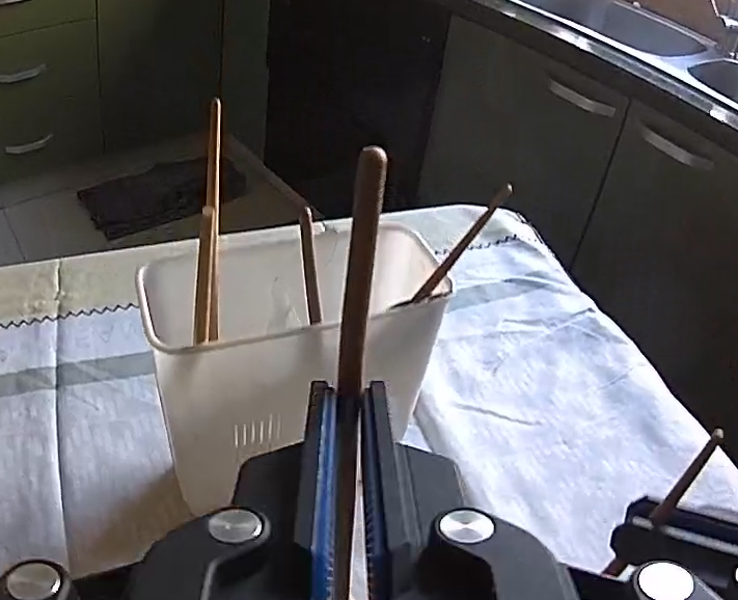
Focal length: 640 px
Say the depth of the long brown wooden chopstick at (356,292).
0.124 m.
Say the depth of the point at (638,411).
0.468 m.
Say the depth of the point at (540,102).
1.028 m.
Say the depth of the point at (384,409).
0.114 m.
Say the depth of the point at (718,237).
0.853 m.
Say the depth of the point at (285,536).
0.084 m.
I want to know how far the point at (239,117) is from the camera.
1.886 m.
